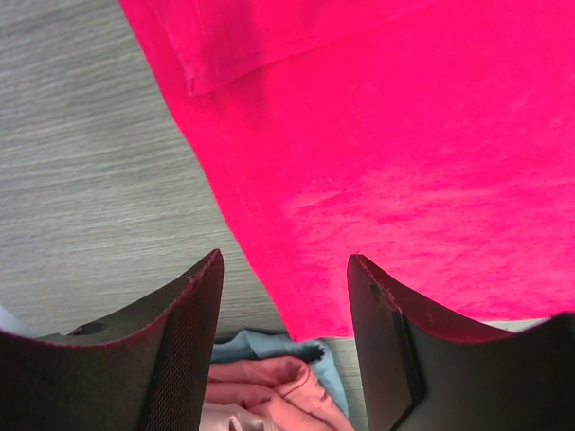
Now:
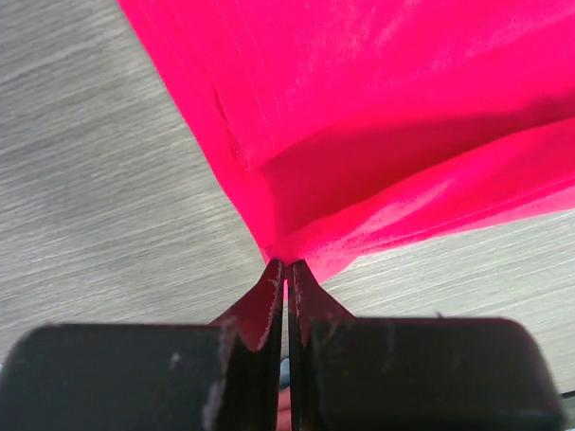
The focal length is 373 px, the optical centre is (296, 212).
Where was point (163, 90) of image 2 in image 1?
out of view
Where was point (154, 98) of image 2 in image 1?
[100, 0]
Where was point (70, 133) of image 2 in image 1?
[17, 27]
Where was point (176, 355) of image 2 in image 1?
on the gripper
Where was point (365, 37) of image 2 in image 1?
out of view
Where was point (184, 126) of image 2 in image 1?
[132, 37]
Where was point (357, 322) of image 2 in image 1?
on the gripper
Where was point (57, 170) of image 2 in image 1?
[6, 68]
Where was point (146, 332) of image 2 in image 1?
on the gripper
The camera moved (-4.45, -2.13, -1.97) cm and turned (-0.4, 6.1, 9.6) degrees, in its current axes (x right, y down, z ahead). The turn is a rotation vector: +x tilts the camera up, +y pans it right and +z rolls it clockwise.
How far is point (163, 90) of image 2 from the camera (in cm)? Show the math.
Same point in image 1: out of view, so can't triangulate
Estimated depth: about 15.0 cm
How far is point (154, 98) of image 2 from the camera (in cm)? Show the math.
Same point in image 1: (100, 0)
Lens distortion: small
Without the rotation = (100, 0) rotated by (0.4, -6.1, -9.6) degrees = (9, 23)
Disparity in x = 9 - 154 = -145 px
Pixels from centre = 9 - 296 = -287 px
Depth = (focal length * move right - pixels from centre * move ahead) / disparity = (373 * (-4.45) - (-287) * (-1.97)) / (-145) = (-1659.85 - 565.39) / (-145) = -2225.24 / (-145) = 15.3 cm
